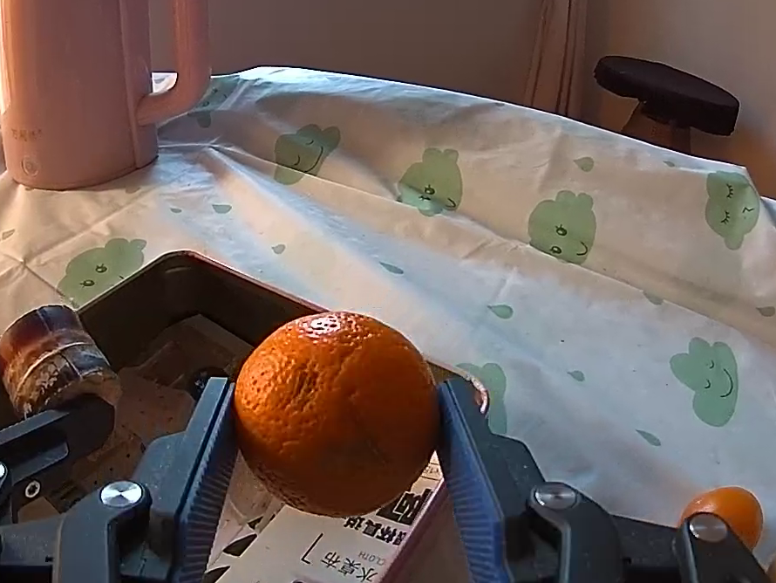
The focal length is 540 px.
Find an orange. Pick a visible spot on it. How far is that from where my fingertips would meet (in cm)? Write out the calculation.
Where the fingertips would meet: pixel (337, 400), depth ~ 12.9 cm
Orange: pixel (334, 397), depth ~ 9.9 cm
Forward = object depth - fingertip depth = 9.9 - 12.9 = -3.0 cm
Right of the fingertips ~ -0.1 cm
Down from the fingertips ~ -0.9 cm
Distance = sqrt(forward**2 + right**2 + down**2) = sqrt((-3.0)**2 + (-0.1)**2 + (-0.9)**2) = 3.1 cm
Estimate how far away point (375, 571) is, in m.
0.150
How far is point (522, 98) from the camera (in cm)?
217.1
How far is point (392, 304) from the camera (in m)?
0.265
